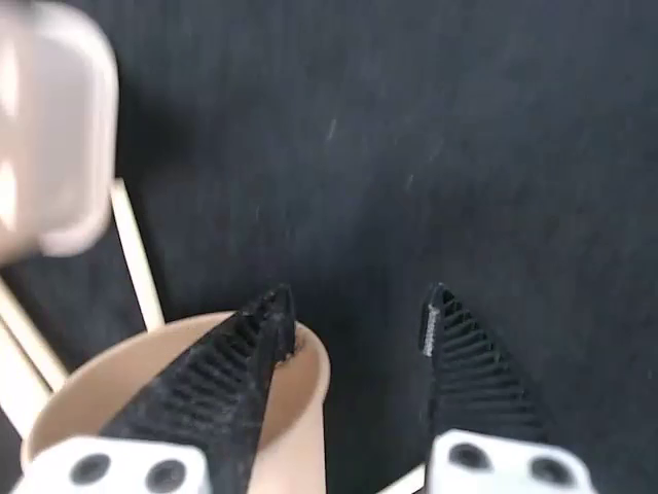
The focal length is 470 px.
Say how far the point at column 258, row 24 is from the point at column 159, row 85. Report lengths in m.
about 0.033 meters
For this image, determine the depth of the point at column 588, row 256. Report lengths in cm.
about 14.0 centimeters
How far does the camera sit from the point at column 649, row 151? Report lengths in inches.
about 5.1 inches
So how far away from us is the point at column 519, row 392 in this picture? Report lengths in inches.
about 3.7 inches
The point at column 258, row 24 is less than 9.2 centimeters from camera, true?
no
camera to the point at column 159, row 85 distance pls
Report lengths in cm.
about 13.5 centimeters
